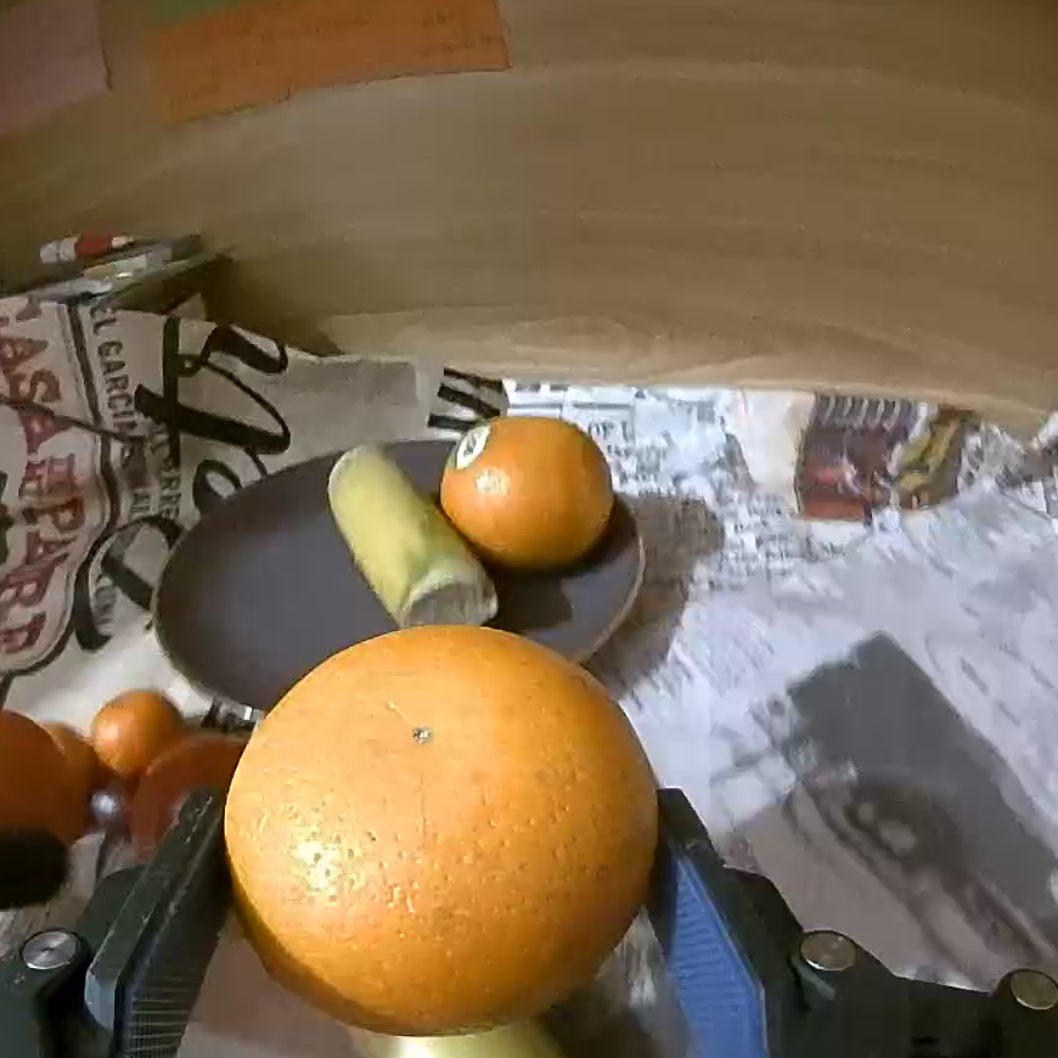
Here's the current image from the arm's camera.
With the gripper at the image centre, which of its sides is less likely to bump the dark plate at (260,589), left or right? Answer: Right
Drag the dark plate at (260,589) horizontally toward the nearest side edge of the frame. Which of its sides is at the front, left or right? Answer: Left
